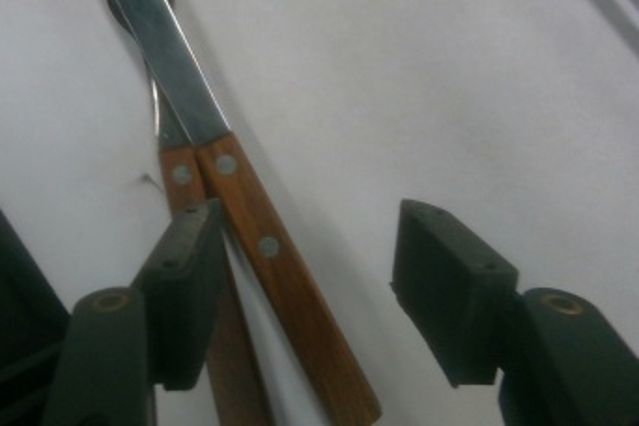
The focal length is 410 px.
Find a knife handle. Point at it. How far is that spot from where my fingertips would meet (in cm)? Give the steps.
Where the fingertips would meet: at (304, 225), depth ≈ 11.2 cm
Knife handle: at (320, 346), depth ≈ 11.8 cm
Forward = object depth − fingertip depth = 11.8 − 11.2 = 0.6 cm
Right of the fingertips ≈ 0.5 cm
Down from the fingertips ≈ 3.6 cm
Total distance = √(forward² + right² + down²) = √(0.6² + 0.5² + 3.6²) = 3.7 cm
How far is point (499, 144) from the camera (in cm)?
14.3
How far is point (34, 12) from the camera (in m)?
0.144
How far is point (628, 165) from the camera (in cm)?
14.2
